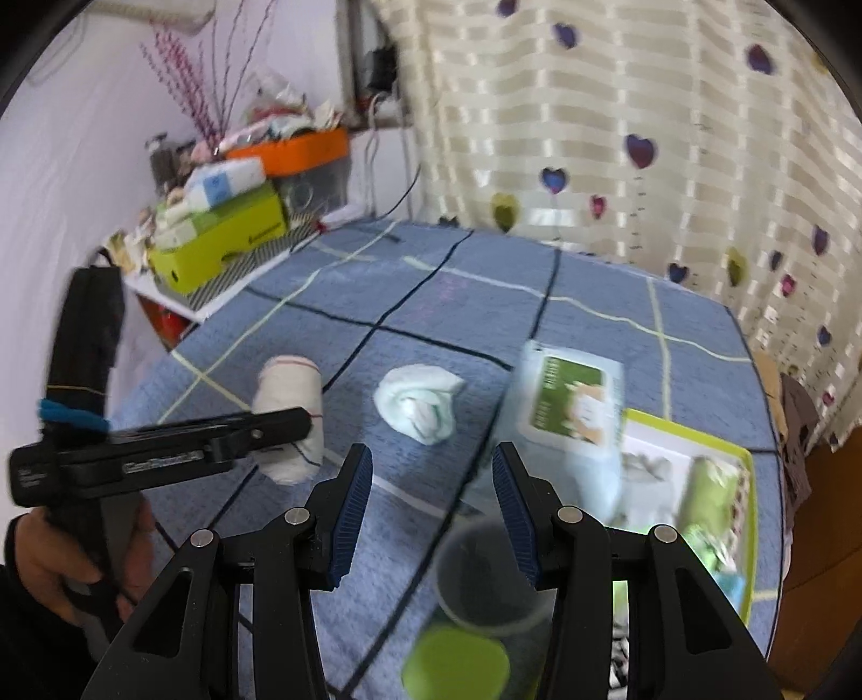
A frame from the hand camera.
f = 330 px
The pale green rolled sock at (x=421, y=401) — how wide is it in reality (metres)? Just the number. 0.066
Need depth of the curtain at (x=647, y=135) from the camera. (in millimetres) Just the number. 368
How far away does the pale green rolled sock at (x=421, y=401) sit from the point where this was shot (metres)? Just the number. 0.248
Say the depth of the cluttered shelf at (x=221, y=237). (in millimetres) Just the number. 500
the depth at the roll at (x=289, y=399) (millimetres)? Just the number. 188
